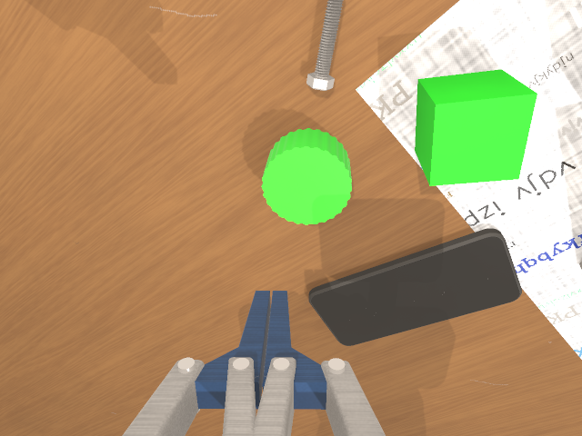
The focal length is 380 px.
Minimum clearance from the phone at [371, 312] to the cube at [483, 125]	0.06 metres
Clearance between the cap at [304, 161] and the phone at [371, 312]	0.07 metres
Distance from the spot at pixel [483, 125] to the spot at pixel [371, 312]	0.17 metres
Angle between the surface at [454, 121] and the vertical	90°
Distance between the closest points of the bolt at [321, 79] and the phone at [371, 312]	0.13 metres
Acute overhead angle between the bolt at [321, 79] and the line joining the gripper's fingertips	81°
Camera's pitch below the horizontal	55°
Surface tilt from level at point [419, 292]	0°
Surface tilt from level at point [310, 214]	0°
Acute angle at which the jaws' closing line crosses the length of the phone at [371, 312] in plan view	29°
